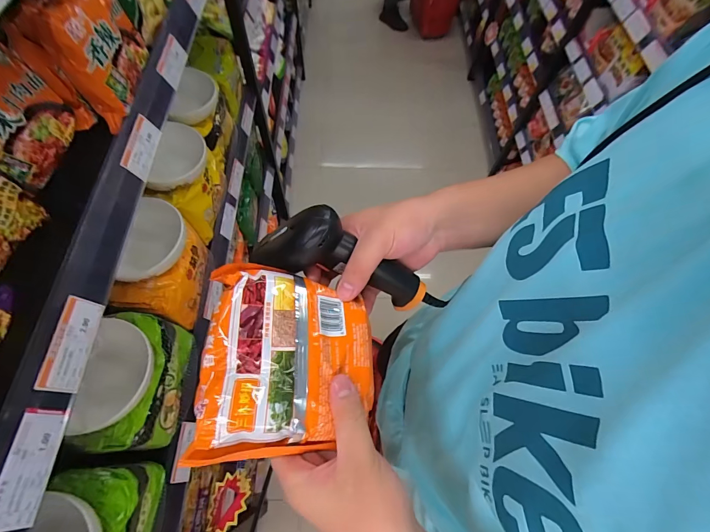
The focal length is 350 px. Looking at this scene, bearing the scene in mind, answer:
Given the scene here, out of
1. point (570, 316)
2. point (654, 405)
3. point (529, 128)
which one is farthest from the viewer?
point (529, 128)

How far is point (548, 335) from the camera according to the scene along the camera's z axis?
245mm

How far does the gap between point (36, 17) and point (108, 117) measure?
0.398 feet

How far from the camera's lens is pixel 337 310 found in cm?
30.4

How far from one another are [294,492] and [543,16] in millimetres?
1942

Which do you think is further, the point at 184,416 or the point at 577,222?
the point at 184,416

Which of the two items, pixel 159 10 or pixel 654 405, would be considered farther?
pixel 159 10

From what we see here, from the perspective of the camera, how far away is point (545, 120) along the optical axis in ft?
4.764

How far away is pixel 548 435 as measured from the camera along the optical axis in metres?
0.211

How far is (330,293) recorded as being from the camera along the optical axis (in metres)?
0.309

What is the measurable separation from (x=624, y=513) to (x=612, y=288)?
0.118 m

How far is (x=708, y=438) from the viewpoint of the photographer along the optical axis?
0.491ft

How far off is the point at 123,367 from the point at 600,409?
0.619 meters

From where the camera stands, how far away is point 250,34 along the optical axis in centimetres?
121.3

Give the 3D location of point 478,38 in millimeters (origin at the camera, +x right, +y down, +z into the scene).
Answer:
(789, -1456, 2215)

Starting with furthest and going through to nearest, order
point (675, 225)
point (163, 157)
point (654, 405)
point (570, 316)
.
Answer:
1. point (163, 157)
2. point (570, 316)
3. point (675, 225)
4. point (654, 405)

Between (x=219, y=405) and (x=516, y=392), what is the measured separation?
20.9 centimetres

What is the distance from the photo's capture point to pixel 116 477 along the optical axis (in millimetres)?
479

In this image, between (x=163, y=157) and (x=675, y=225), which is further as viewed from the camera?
(x=163, y=157)

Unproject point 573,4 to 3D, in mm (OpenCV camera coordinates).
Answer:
(816, -980, 1294)

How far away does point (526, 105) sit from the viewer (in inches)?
62.64

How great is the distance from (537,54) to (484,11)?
0.841 meters

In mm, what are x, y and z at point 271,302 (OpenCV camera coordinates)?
(-69, 30, 283)
